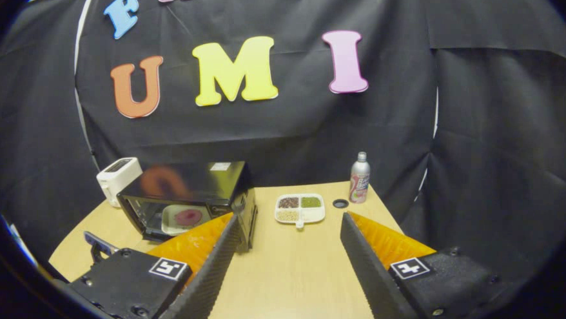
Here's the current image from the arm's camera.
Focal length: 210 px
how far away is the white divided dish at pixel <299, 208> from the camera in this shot about 62.4 cm
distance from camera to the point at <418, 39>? about 58.6 cm
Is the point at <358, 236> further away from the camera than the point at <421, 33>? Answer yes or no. no
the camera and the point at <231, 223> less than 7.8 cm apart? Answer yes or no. no
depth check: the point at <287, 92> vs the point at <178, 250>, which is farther the point at <287, 92>
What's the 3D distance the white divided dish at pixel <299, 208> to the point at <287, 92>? about 47.1 cm
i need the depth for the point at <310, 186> about 77.5 cm
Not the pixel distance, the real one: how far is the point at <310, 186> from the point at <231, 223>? about 64.9 cm
